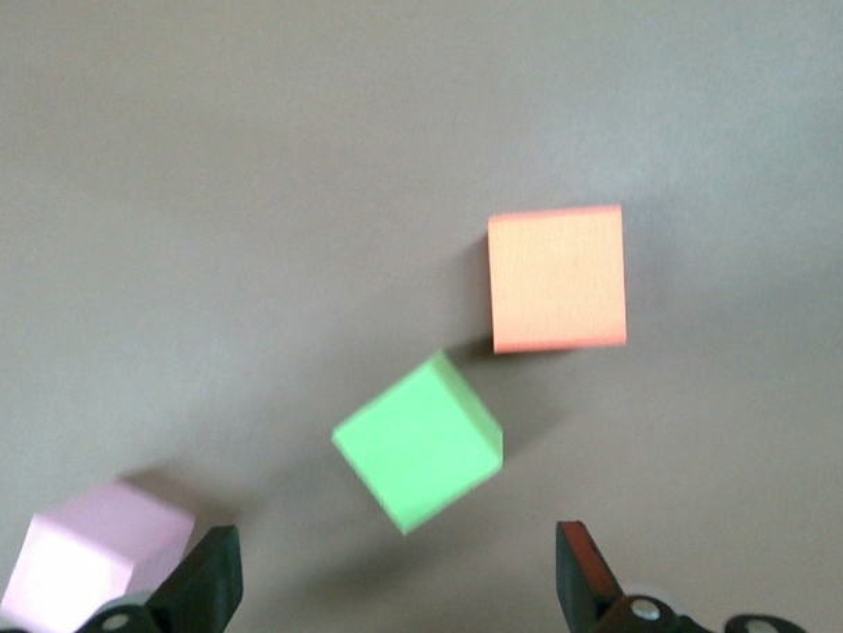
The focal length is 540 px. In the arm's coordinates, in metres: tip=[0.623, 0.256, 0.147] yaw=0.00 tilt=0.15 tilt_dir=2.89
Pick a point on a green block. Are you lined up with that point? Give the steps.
Green block: at (424, 443)
Going straight down, the gripper lands at: (437, 449)
Offset right in the picture ≈ -0.006 m
Offset up in the picture ≈ 0.003 m
Picture right, in the arm's axes = (cos(yaw), sin(yaw)) = (cos(0.00), sin(0.00)) = (1.000, 0.000)
Picture up, in the arm's axes = (-sin(yaw), cos(yaw)) = (0.000, 1.000)
Move = offset right · picture right + offset up · picture up = -0.006 · (1.000, 0.000) + 0.003 · (0.000, 1.000) = (-0.006, 0.003) m
New position = tip + move = (0.623, 0.256) + (-0.006, 0.003) = (0.617, 0.259) m
Distance to move = √((-0.006)² + 0.003²) = 0.007 m
Lined up (within 0.02 m)? 0.007 < 0.02, so yes
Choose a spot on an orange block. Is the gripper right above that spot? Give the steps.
Orange block: at (558, 260)
Going straight down, the gripper lands at: (437, 449)
Offset right in the picture ≈ 0.054 m
Offset up in the picture ≈ 0.086 m
Picture right, in the arm's axes = (cos(yaw), sin(yaw)) = (cos(0.00), sin(0.00)) = (1.000, 0.000)
Picture up, in the arm's axes = (-sin(yaw), cos(yaw)) = (0.000, 1.000)
Move = offset right · picture right + offset up · picture up = 0.054 · (1.000, 0.000) + 0.086 · (0.000, 1.000) = (0.054, 0.086) m
New position = tip + move = (0.623, 0.256) + (0.054, 0.086) = (0.677, 0.342) m
Distance to move = √(0.054² + 0.086²) = 0.102 m
Lined up (within 0.02 m)? 0.102 ≥ 0.02, so no
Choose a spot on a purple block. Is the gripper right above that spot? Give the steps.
Purple block: at (114, 542)
Going straight down, the gripper lands at: (437, 449)
Offset right in the picture ≈ -0.182 m
Offset up in the picture ≈ -0.061 m
Picture right, in the arm's axes = (cos(yaw), sin(yaw)) = (cos(0.00), sin(0.00)) = (1.000, 0.000)
Picture up, in the arm's axes = (-sin(yaw), cos(yaw)) = (0.000, 1.000)
Move = offset right · picture right + offset up · picture up = -0.182 · (1.000, 0.000) + (-0.061) · (0.000, 1.000) = (-0.182, -0.061) m
New position = tip + move = (0.623, 0.256) + (-0.182, -0.061) = (0.441, 0.195) m
Distance to move = √((-0.182)² + (-0.061)²) = 0.192 m
Lined up (within 0.02 m)? 0.192 ≥ 0.02, so no
